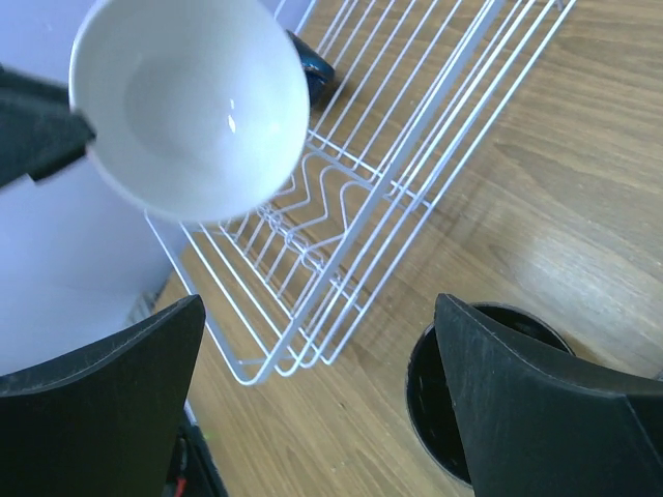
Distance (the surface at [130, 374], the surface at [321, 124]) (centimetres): 43.9
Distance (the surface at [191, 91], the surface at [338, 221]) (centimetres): 23.9
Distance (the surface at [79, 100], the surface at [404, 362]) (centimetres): 29.7
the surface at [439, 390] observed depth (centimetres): 28.9
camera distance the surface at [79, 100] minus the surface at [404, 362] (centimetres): -18.1
